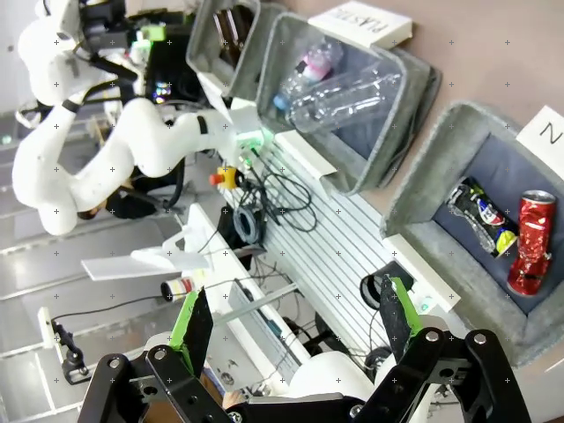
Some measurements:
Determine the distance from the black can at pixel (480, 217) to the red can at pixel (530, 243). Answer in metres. Estimated: 0.078 m.
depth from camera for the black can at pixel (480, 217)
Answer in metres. About 0.361 m from the camera.
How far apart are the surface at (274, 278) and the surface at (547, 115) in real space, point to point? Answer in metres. Close to 0.944 m.
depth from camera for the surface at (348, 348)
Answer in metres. Estimated at 0.886 m.
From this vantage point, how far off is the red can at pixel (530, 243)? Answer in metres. The depth is 0.312 m.
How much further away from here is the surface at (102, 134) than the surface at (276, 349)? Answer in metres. Around 3.154 m deeper.
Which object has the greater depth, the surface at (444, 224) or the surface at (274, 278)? It would be the surface at (274, 278).
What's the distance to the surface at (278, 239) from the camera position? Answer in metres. The surface at (278, 239) sits about 1.022 m away.
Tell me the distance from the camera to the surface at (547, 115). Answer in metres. The depth is 0.264 m.
